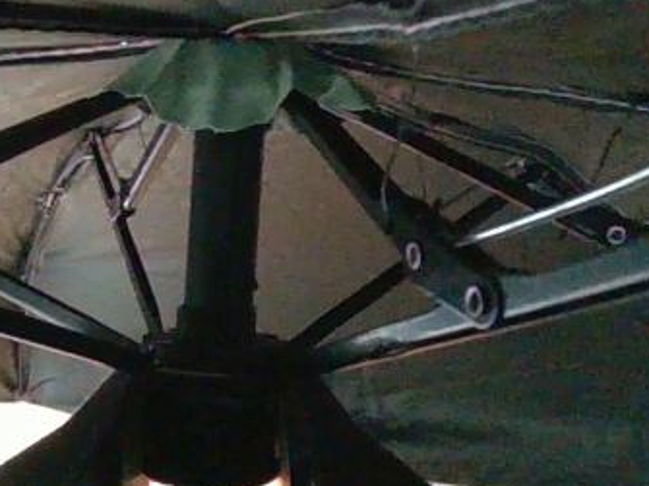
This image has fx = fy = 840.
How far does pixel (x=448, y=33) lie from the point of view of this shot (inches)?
Roughly 6.1 in
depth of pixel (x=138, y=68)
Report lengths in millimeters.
Roughly 152 mm
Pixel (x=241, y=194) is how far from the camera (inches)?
Roughly 5.7 in
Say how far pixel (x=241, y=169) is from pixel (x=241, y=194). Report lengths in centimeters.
Roughly 0.5 cm
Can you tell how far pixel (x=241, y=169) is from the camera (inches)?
Roughly 5.7 in
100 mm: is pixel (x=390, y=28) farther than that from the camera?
Yes
